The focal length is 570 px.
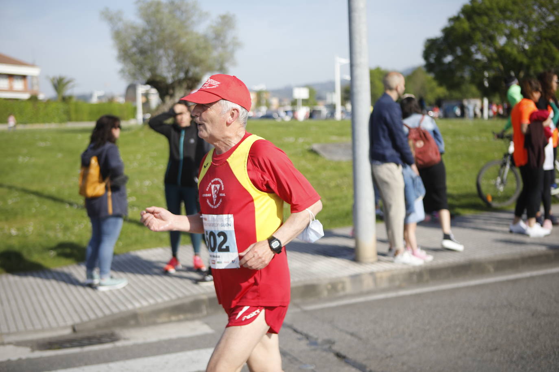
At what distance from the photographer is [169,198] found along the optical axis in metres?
6.51

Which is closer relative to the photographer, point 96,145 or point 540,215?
point 96,145

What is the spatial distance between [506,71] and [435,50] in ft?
33.3

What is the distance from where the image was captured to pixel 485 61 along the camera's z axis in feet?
171

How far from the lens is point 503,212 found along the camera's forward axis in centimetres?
975

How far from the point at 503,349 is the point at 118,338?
3205 mm

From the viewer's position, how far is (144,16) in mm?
33812

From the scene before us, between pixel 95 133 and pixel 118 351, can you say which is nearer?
pixel 118 351

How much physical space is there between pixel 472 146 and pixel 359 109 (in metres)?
12.9

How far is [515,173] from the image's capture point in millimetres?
9945

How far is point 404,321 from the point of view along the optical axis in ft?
16.5

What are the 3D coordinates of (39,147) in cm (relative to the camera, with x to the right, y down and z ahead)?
(-1049, -168, 2489)

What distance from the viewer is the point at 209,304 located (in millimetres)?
5664

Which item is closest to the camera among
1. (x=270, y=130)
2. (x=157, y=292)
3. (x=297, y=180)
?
(x=297, y=180)

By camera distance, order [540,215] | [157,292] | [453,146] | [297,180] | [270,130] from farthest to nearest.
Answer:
[270,130], [453,146], [540,215], [157,292], [297,180]

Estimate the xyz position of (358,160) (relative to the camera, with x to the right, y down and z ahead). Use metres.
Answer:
(0.91, -0.30, 6.53)

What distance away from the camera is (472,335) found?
4570 millimetres

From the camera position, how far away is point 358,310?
5.44m

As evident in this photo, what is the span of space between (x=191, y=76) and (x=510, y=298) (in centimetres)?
3097

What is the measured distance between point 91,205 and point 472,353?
4.04 metres

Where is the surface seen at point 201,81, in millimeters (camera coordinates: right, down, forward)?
(-4824, -6486, 35281)

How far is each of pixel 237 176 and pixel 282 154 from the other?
25cm
